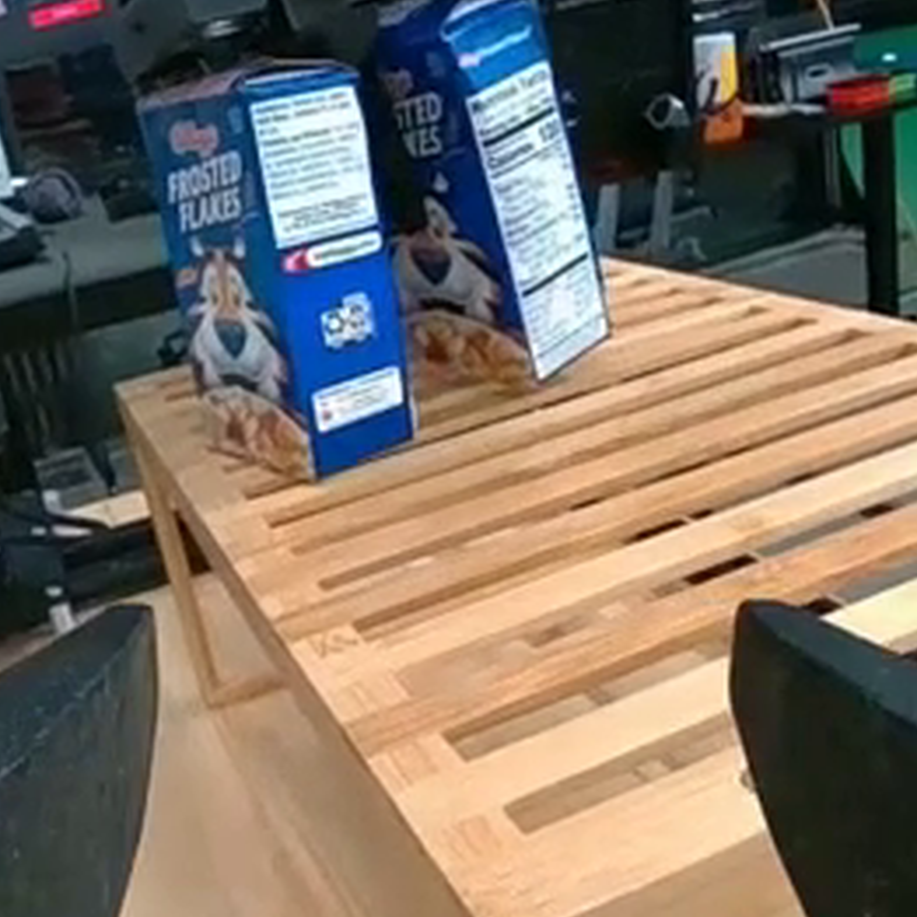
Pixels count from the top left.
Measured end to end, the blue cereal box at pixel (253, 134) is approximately 12.5 cm.
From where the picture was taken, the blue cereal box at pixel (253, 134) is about 33.3 cm away.
